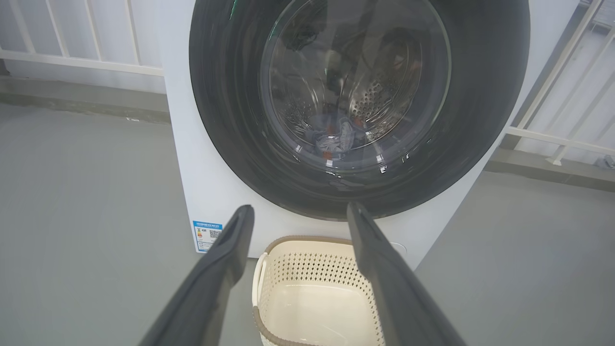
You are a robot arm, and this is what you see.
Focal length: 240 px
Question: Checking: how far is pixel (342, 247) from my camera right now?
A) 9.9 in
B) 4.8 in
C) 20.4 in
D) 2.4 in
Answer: C)

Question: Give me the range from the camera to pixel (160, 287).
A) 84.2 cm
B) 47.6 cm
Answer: B)

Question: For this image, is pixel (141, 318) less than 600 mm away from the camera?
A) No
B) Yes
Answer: B)

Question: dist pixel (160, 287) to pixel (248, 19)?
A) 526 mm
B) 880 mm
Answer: A)

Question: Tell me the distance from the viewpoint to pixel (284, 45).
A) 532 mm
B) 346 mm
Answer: B)

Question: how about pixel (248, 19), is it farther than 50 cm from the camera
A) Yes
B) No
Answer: B)

